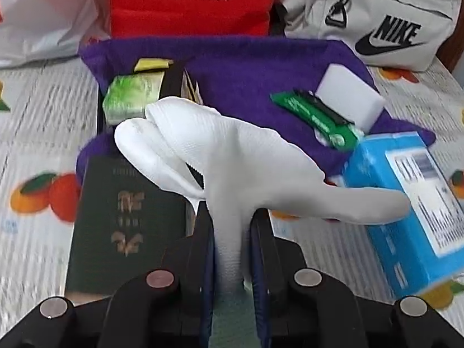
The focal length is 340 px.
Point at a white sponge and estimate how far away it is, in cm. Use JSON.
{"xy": [351, 93], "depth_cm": 38.9}
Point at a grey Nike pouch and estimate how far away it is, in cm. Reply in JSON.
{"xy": [370, 10], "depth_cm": 46.4}
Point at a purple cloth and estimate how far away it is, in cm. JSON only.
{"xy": [252, 70], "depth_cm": 45.9}
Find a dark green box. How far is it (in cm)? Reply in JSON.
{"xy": [123, 222], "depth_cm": 21.7}
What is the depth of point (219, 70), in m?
0.45
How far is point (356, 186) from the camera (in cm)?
32.8
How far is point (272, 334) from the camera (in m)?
0.06
